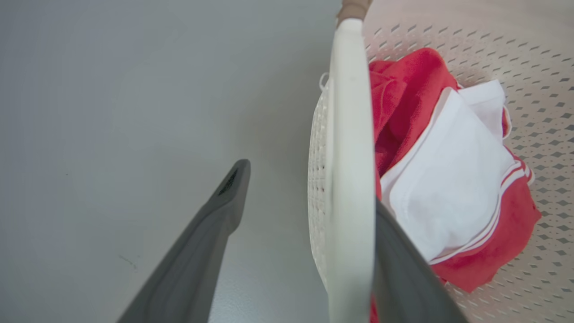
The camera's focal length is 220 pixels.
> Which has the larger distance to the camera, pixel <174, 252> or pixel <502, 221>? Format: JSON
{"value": "pixel <502, 221>"}
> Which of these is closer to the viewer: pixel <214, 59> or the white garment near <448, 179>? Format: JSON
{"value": "white garment near <448, 179>"}
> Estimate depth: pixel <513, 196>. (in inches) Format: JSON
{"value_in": 6.6}
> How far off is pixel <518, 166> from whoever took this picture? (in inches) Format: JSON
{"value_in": 6.5}
